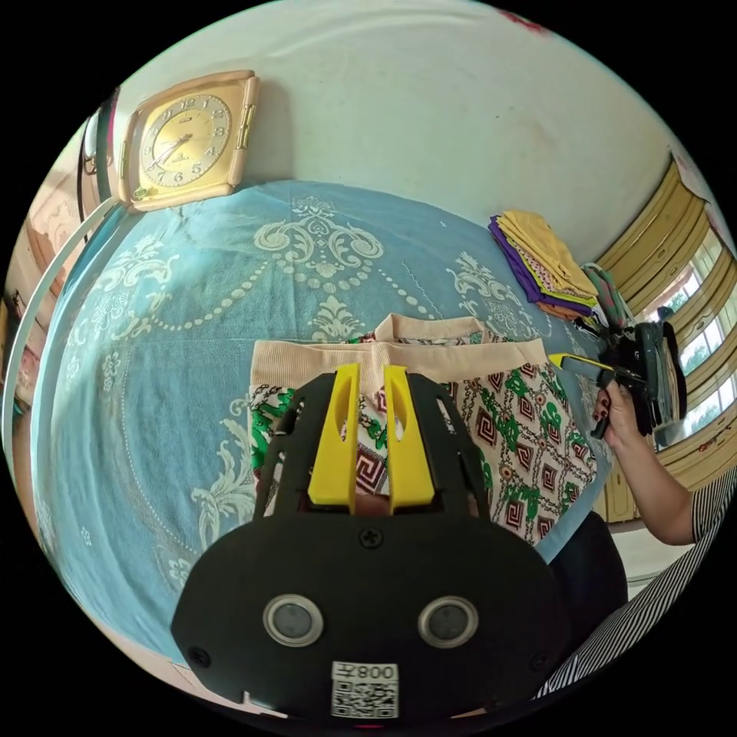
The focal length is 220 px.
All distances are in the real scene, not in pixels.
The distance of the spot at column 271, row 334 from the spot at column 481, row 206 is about 88.7 cm.
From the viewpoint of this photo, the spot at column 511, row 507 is 23.2 cm away.
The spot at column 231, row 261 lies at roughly 28.0 cm from the camera.
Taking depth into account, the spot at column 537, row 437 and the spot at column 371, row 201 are 67.7 cm apart.
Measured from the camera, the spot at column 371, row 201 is 48.1 cm away.
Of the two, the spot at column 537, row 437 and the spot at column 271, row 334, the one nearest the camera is the spot at column 271, row 334.
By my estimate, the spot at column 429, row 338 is 31.7 cm from the camera.
